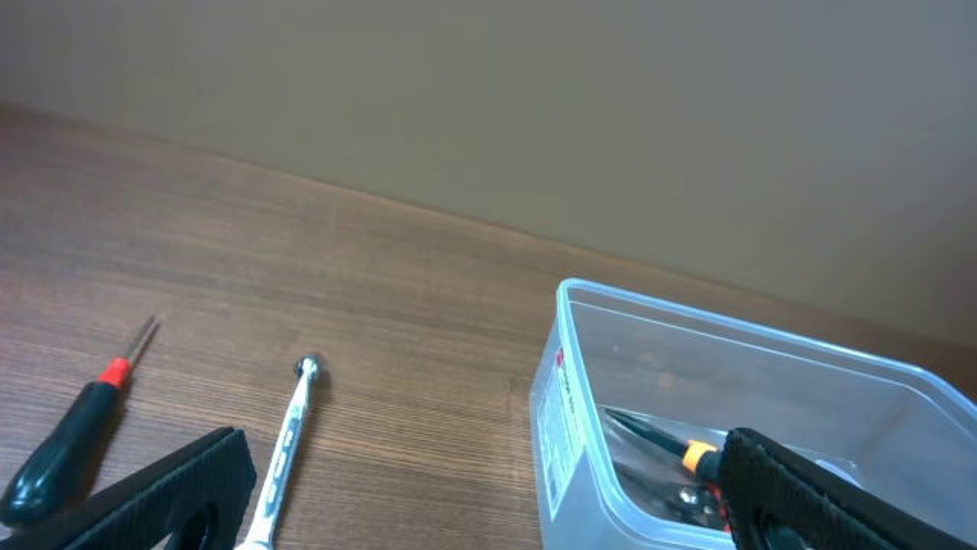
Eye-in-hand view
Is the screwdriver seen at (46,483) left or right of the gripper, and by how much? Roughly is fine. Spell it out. One hundred ninety-three millimetres left
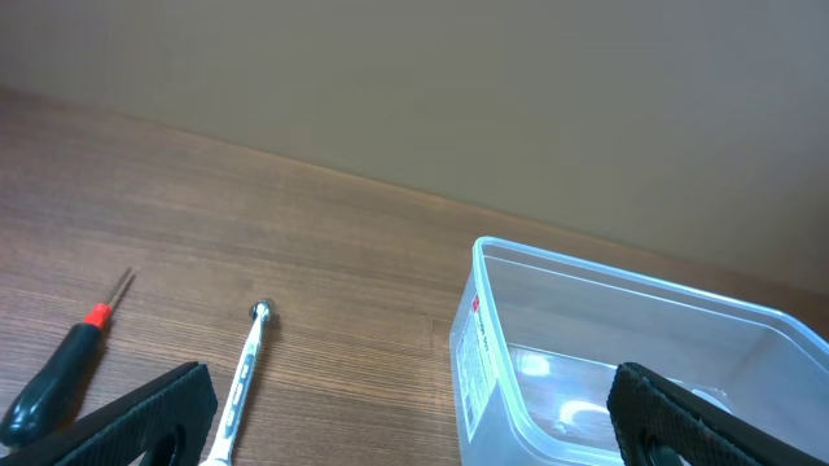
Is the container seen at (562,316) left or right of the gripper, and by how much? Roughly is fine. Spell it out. One hundred thirty millimetres right
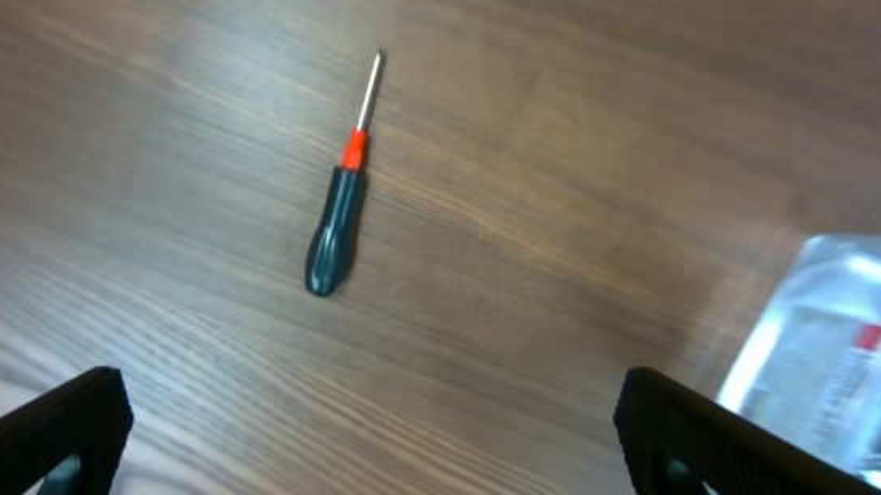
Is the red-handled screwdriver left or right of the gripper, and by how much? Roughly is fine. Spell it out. Twenty-six millimetres left
